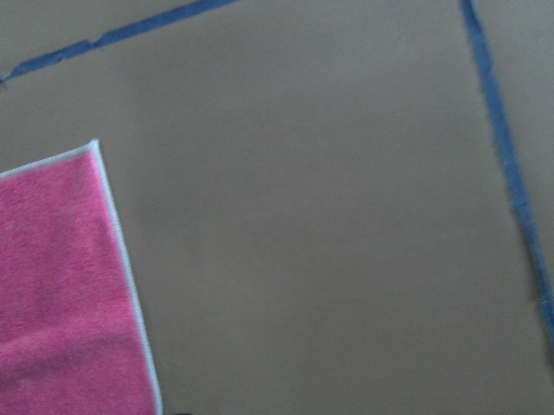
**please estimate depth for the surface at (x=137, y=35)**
12.0 inches

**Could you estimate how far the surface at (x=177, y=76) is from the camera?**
11.8 inches

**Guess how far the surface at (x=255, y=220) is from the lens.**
11.4 inches

